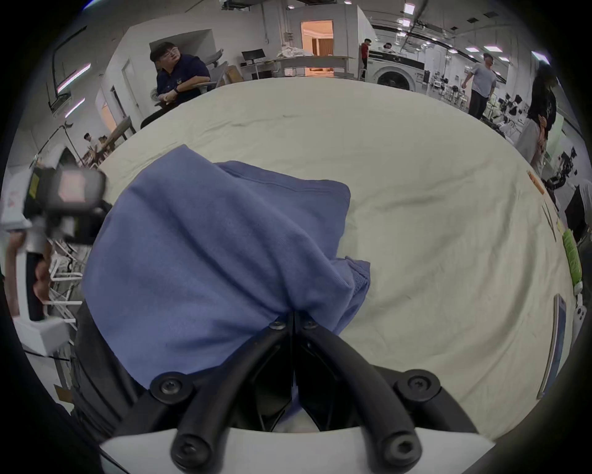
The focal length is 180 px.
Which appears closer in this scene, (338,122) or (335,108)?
(338,122)

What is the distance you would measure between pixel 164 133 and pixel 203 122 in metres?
0.185

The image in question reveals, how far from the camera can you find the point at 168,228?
176 millimetres

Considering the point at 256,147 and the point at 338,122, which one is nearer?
the point at 256,147

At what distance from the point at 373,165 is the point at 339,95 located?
1.159ft

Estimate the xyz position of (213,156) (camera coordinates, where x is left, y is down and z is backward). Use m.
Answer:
(0.121, -0.118, -0.220)

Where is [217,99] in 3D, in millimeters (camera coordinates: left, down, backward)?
(316, -554, -513)

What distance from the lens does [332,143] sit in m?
0.202

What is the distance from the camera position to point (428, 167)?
16.6 centimetres

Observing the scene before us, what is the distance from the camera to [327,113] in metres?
0.273

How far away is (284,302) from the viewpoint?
0.544ft

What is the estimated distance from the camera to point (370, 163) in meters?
0.174

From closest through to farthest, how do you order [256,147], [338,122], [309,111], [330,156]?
[330,156] → [256,147] → [338,122] → [309,111]

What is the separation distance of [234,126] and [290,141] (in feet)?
0.493

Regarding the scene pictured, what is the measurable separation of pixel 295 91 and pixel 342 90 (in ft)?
0.469

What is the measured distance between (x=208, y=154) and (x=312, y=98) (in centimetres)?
30.2

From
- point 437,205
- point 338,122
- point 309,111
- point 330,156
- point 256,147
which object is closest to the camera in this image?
point 437,205

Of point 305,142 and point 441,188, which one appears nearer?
point 441,188

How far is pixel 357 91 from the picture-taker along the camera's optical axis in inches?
15.51

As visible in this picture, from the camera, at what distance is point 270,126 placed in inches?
9.95

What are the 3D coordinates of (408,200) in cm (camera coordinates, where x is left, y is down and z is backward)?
(-10.8, -3.6, -14.5)

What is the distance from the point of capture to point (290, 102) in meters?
0.333

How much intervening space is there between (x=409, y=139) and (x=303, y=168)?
0.189 m
